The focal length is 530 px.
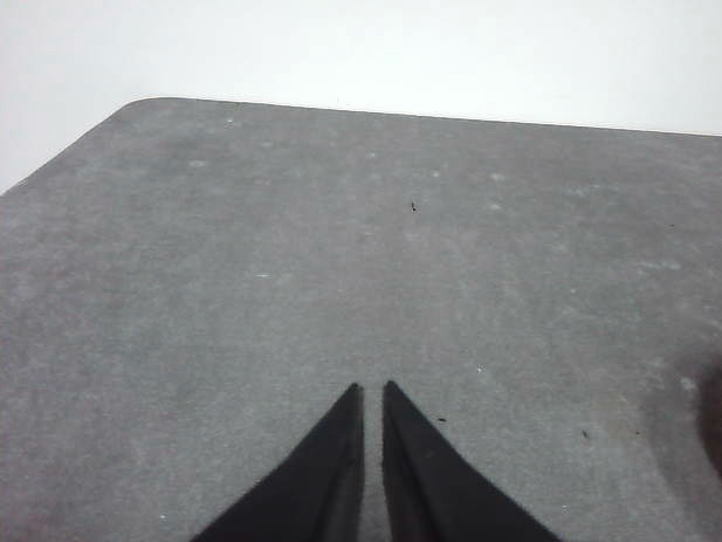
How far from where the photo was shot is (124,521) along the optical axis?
0.22 m

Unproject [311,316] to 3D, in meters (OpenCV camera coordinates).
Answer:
(-0.031, 0.029, 0.335)

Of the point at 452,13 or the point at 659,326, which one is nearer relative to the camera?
the point at 659,326

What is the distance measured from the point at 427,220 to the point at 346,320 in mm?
156

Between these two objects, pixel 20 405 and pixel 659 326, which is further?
pixel 659 326

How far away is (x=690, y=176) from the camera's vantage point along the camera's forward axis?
1.903 ft

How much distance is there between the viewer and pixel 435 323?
337 millimetres

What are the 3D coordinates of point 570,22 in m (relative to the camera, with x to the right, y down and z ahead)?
(0.249, -0.296, 0.631)

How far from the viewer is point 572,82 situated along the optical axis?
0.67m

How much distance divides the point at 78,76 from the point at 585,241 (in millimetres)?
634

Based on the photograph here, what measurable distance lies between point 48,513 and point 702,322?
0.39 metres

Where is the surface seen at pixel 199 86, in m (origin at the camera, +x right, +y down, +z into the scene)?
(-0.205, -0.236, 0.685)

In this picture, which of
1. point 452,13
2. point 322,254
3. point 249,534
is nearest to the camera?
point 249,534

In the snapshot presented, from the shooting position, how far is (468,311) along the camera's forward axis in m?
0.35

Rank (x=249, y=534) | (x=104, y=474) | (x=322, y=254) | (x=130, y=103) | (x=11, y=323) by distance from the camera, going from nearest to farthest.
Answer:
(x=249, y=534)
(x=104, y=474)
(x=11, y=323)
(x=322, y=254)
(x=130, y=103)

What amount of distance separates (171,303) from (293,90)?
0.43 m

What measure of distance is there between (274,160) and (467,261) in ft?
0.79

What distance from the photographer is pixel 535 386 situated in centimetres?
29.5

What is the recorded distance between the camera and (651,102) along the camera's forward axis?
0.68 m

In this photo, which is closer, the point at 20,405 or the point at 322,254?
the point at 20,405

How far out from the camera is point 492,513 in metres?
0.07

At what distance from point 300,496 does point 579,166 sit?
583 millimetres

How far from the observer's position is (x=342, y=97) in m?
0.69
